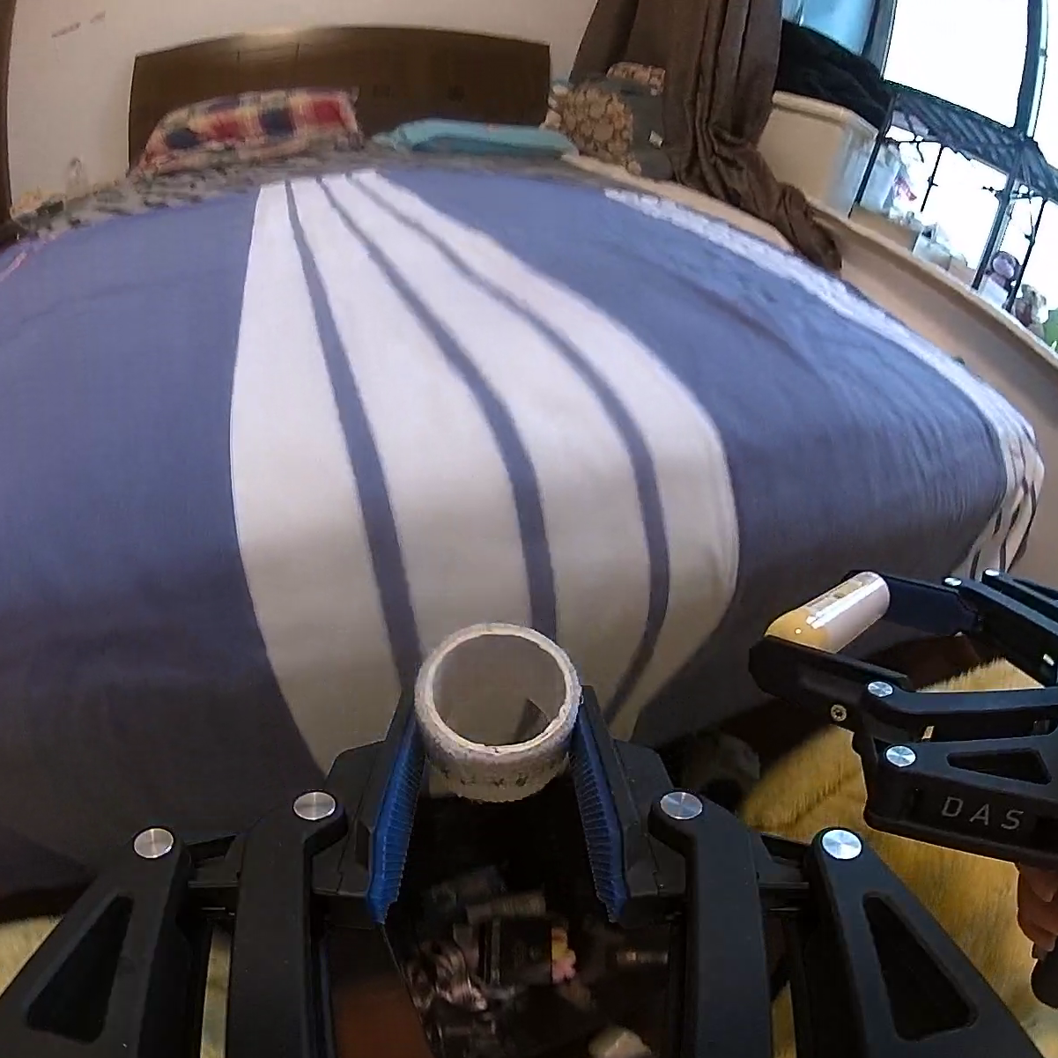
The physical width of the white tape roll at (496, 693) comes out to three centimetres.
